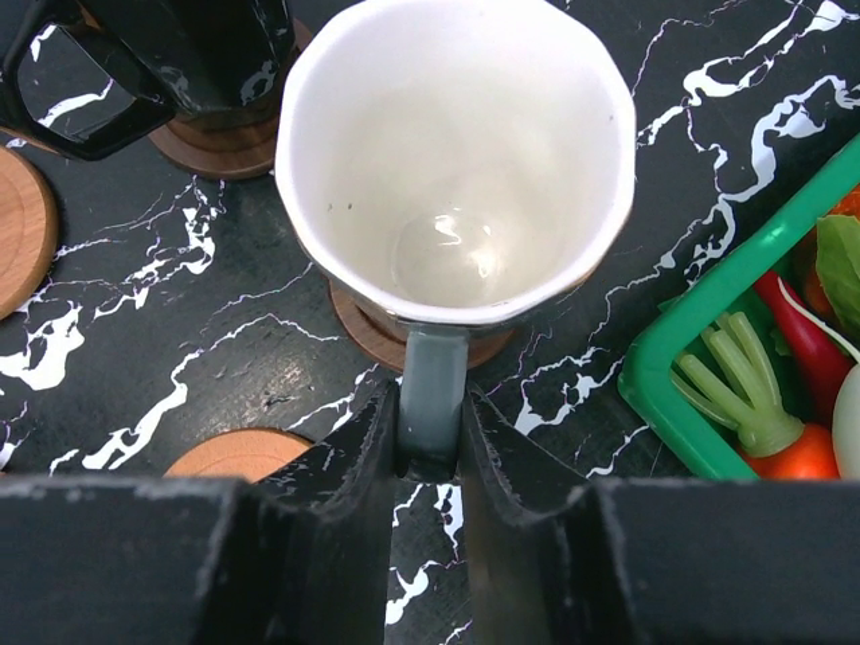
Compared with panning right, does panning the camera left carry more or less chance of the handle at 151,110 blocking the middle of the view?
=> More
If the handle is handed over to where the cup sits, which way does it travel in the image, left or right?
=> Right
Relative to the wooden coaster at 28,207, is steering to the right a move away from or toward it?
=> Away from
Starting from the centre of the picture, which direction leads toward the wooden coaster at 28,207, right or left?
=> Left
